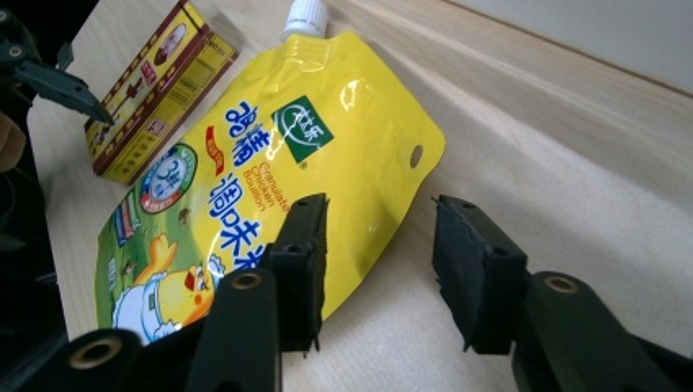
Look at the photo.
Depth of point (445, 44) from the viewer? No need to be exact. Tell me briefly. Answer: It's roughly 15cm from the lens.
What's the camera's distance to the pouch at pixel (270, 155)? No need to be exact. Tell me briefly. Answer: Around 15cm.
Could you figure out which of point (334, 255) and point (277, 100) is farther away? Tell me briefly. Answer: Point (277, 100) is the farther one.
Am I right that point (178, 340) is closer to the camera than point (348, 232), or not? Answer: Yes.
